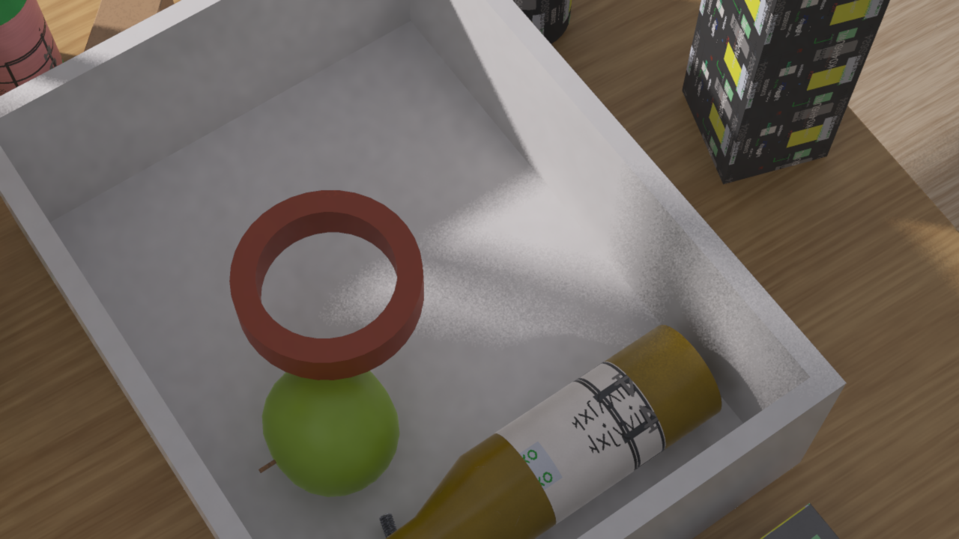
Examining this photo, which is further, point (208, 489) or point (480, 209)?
point (480, 209)

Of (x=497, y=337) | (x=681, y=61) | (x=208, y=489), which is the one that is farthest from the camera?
(x=681, y=61)

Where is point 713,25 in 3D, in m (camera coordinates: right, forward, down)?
(0.138, 0.865, -0.144)

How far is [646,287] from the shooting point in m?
0.869

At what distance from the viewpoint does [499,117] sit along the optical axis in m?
0.933

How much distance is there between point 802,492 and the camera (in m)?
0.836

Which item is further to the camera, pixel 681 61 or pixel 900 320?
pixel 681 61

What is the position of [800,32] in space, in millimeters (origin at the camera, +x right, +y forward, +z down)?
(174, 793, -129)

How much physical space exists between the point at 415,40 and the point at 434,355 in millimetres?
230

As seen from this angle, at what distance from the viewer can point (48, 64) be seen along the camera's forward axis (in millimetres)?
928

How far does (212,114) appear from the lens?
0.928 metres

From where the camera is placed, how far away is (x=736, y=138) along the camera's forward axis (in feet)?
2.884

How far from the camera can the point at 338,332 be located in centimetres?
87.9

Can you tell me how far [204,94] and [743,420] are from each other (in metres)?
0.383

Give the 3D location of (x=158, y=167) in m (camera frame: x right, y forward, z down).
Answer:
(-0.204, 0.931, -0.065)

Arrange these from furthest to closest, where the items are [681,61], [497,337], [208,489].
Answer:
[681,61]
[497,337]
[208,489]

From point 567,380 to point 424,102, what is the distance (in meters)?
0.214

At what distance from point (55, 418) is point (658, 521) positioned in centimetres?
36.5

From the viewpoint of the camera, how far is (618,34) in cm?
98.1

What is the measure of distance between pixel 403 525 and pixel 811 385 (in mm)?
244

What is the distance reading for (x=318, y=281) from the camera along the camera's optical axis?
89.4 cm

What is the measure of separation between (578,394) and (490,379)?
80 millimetres
